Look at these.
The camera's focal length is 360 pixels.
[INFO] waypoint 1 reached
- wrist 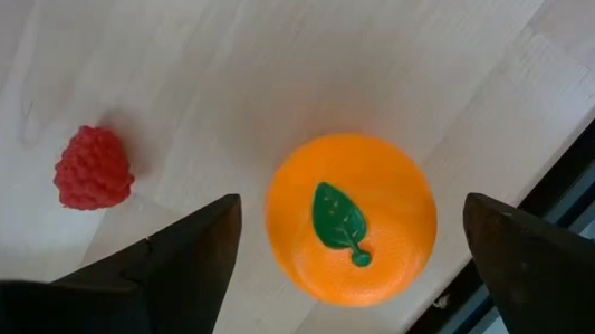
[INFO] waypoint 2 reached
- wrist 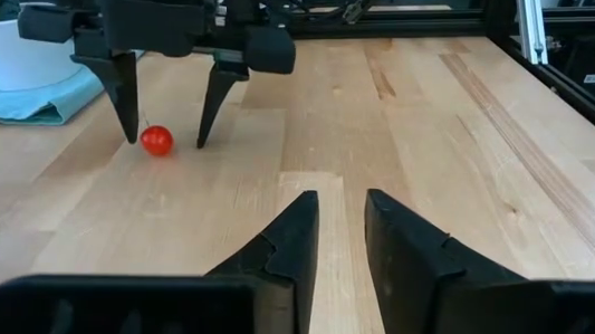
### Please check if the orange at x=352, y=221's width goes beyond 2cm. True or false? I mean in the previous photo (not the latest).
true

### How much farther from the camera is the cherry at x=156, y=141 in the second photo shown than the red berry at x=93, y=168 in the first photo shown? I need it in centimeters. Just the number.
17.3

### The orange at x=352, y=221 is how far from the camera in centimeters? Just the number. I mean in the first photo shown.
8.4

